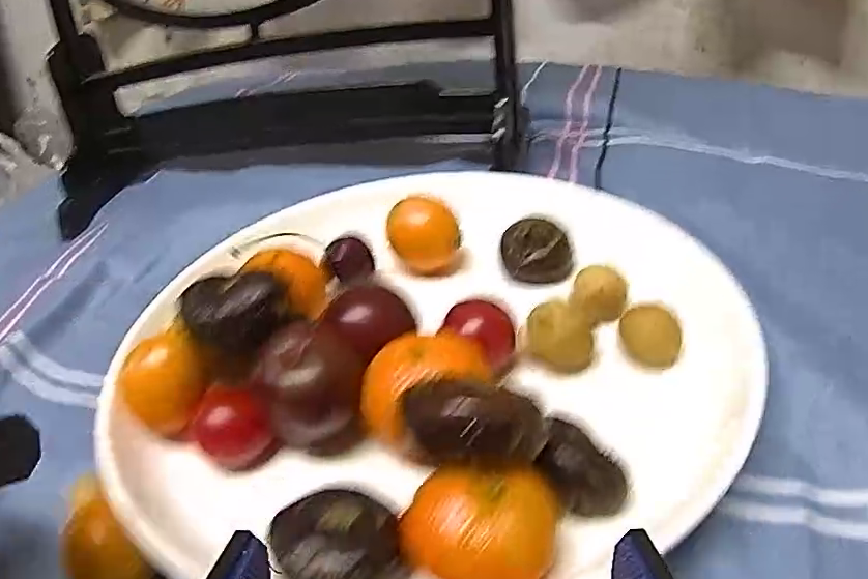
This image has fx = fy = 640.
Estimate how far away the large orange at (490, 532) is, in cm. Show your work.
Real size ≈ 4.4 cm
Edge pixels: (400, 534), (559, 532)
Size in pixels = √((559 − 400)² + (534 − 532)²) = 159 px
Depth = focal length × real size ÷ size in pixels = 640 × 4.4 ÷ 159 = 17.7 cm
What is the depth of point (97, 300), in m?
0.340
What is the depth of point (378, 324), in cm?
23.5
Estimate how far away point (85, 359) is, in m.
0.303
